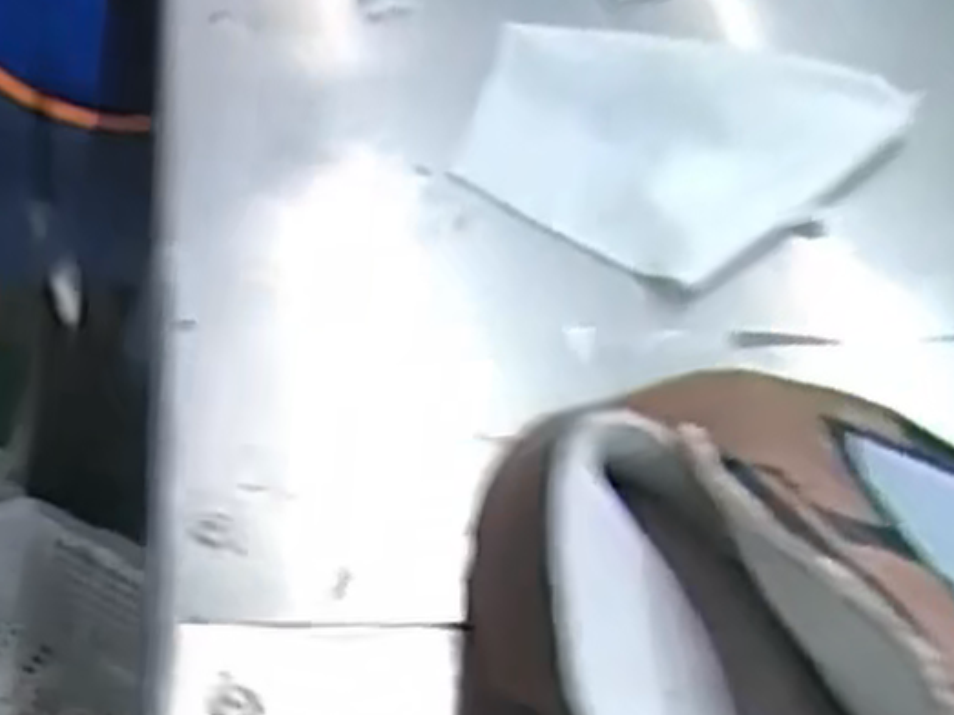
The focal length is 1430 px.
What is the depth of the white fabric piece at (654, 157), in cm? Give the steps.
Edges: (499, 36), (902, 137)
Physical span ≈ 13.4 cm
Span in the image = √((902 - 499)² + (137 - 36)²) = 415 px
Distance from the camera = focal length · physical span / span in the image = 1430 · 13.4 / 415 = 46.2 cm
